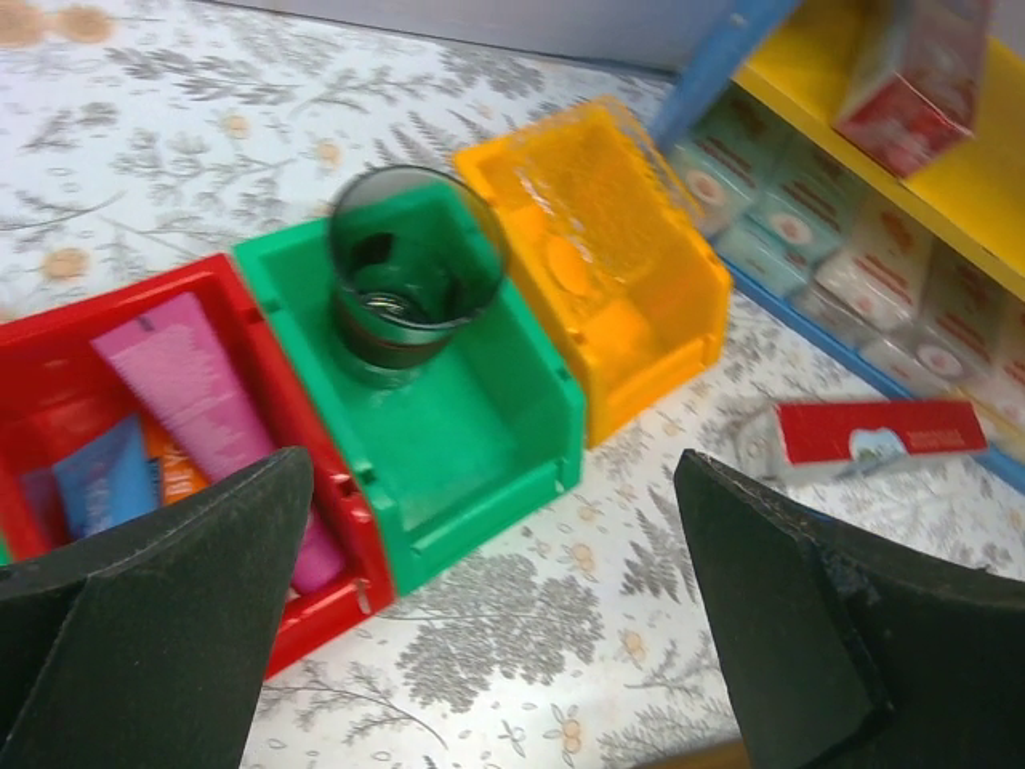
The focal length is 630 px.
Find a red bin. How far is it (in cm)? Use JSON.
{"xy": [48, 345], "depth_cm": 25.9}
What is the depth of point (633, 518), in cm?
39.7
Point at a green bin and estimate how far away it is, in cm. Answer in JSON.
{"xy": [481, 407], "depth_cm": 38.2}
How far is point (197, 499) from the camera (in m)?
0.107
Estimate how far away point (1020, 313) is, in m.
0.481
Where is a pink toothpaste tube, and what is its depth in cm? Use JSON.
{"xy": [194, 401], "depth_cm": 27.9}
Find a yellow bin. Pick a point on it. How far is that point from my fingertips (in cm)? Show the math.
Where the fingertips would meet: at (494, 466), depth ≈ 14.9 cm
Yellow bin: at (615, 257), depth ≈ 42.4 cm
Forward = object depth − fingertip depth = 42.4 − 14.9 = 27.5 cm
Right of the fingertips ≈ 8.0 cm
Down from the fingertips ≈ -10.8 cm
Total distance = √(forward² + right² + down²) = √(27.5² + 8.0² + (-10.8)²) = 30.6 cm
